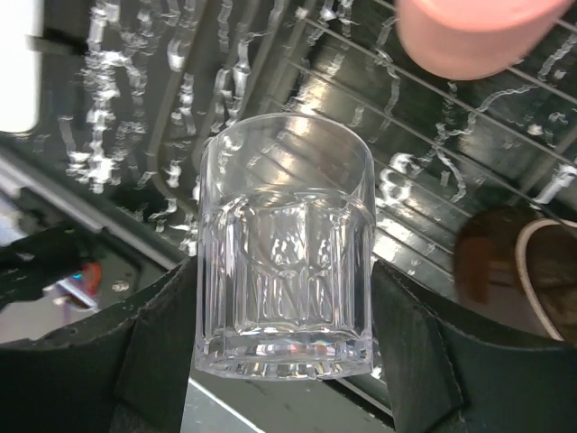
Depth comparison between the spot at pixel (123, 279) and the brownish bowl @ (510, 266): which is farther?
The spot at pixel (123, 279).
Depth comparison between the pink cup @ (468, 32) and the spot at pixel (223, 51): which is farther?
The spot at pixel (223, 51).
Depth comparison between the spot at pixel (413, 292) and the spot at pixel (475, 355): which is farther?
The spot at pixel (413, 292).
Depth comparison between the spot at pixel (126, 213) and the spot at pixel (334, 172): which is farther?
The spot at pixel (126, 213).
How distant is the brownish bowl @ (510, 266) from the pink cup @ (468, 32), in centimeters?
Approx. 12.0 cm.
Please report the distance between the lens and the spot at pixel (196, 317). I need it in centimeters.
Approx. 11.7 cm.
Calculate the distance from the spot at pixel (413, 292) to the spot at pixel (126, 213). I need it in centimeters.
Approx. 37.9 cm.
